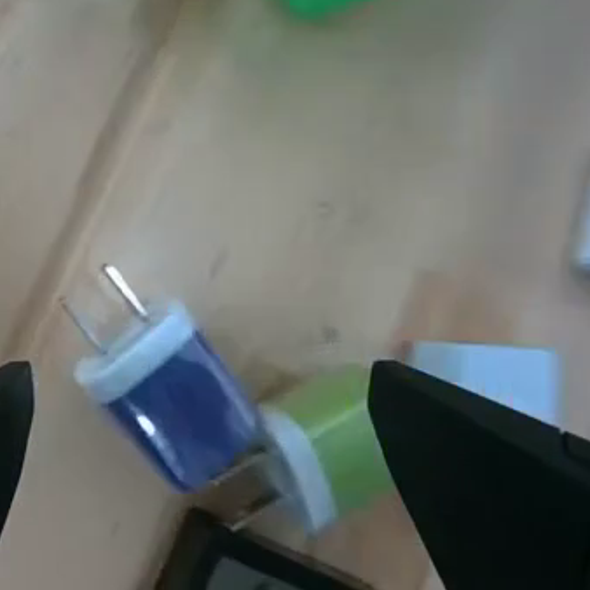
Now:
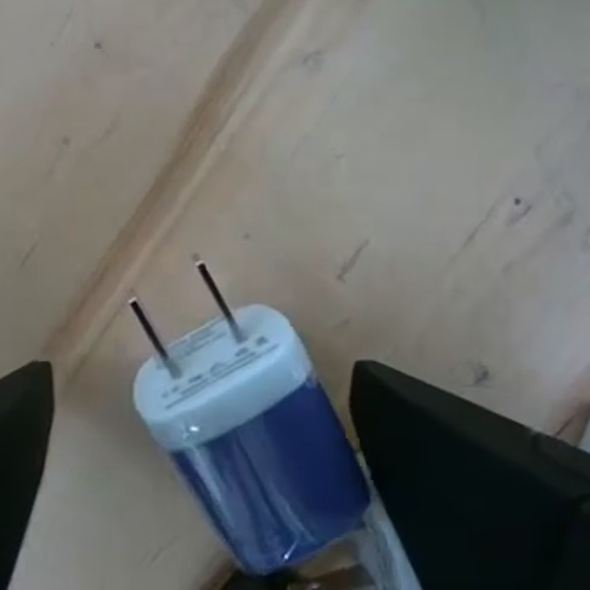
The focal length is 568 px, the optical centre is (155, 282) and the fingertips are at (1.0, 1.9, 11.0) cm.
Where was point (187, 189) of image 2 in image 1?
[92, 219]
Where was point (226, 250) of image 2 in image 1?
[128, 260]
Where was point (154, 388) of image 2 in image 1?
[92, 360]
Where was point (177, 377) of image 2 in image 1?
[105, 354]
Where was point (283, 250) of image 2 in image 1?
[169, 257]
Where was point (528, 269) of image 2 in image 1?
[340, 253]
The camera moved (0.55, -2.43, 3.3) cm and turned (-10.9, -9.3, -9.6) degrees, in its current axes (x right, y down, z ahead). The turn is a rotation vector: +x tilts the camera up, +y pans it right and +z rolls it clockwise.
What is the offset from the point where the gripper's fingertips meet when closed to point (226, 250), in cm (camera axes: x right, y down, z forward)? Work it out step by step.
In image 1: (128, 260)
Lens distortion: small
Without the rotation = (128, 260) rotated by (10.9, 9.3, 9.6) degrees = (234, 153)
Parallax in y = 153 - 250 = -97 px
Pixels from centre = 153 - 282 = -129 px
Depth = (focal length * move down - pixels from centre * move ahead) / parallax = (568 * (-2.43) - (-129) * 3.3) / (-97) = (-1380.24 - (-425.7)) / (-97) = -954.54 / (-97) = 9.8 cm
Right of the camera = (x - centre x) * depth / focal length = (226 - 155) * 9.8 / 568 = 1.2 cm
Down from the camera = (y - centre y) * depth / focal length = (250 - 282) * 9.8 / 568 = -0.6 cm
From the fingertips = (right, down, depth) - fingertips = (1.2, -0.6, 9.8) - (1.0, 1.9, 11.0) = (0.2, -2.5, -1.2) cm
Between the fingers? no
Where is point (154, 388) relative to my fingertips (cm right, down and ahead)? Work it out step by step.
In image 1: (92, 360)
Lens distortion: small
Without the rotation = (92, 360) rotated by (10.9, 9.3, 9.6) degrees = (181, 248)
Parallax in y = 248 - 388 = -140 px
Pixels from centre = 248 - 282 = -34 px
Depth = (focal length * move down - pixels from centre * move ahead) / parallax = (568 * (-2.43) - (-34) * 3.3) / (-140) = (-1380.24 - (-112.2)) / (-140) = -1268.04 / (-140) = 9.1 cm
Right of the camera = (x - centre x) * depth / focal length = (154 - 155) * 9.1 / 568 = 0.0 cm
Down from the camera = (y - centre y) * depth / focal length = (388 - 282) * 9.1 / 568 = 1.7 cm
From the fingertips = (right, down, depth) - fingertips = (0.0, 1.7, 9.1) - (1.0, 1.9, 11.0) = (-1.0, -0.2, -1.9) cm
Between the fingers? yes
